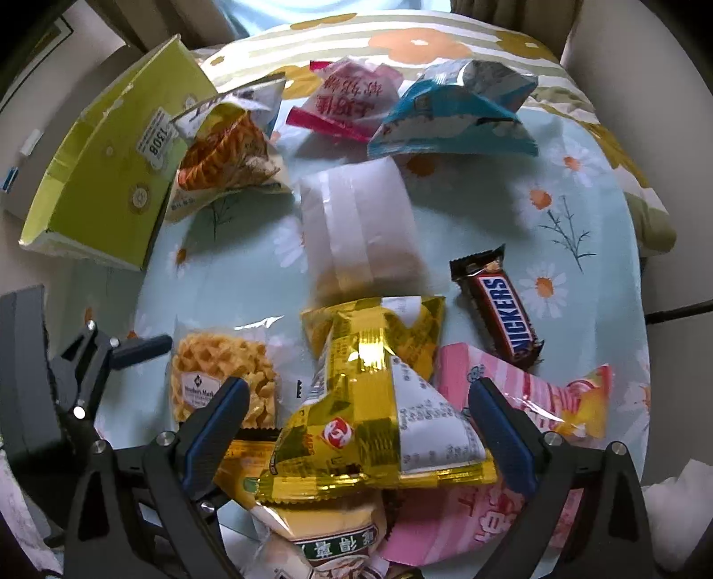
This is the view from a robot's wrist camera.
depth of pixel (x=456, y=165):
18.3 centimeters.
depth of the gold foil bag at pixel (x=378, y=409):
8.9 centimeters.
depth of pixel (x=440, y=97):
13.2 centimeters.
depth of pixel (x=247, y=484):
9.8 centimeters.
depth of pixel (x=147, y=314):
19.8 centimeters.
